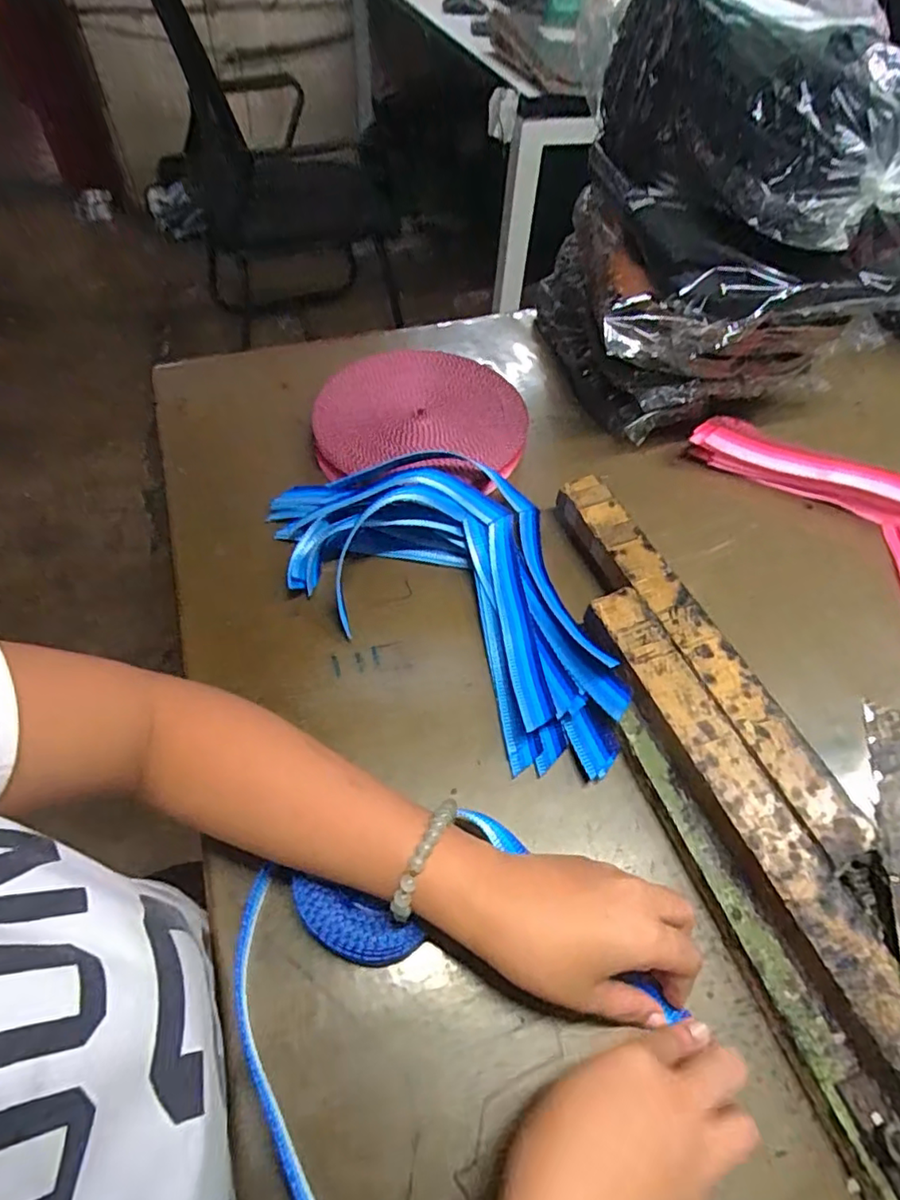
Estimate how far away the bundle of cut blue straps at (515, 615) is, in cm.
44.0
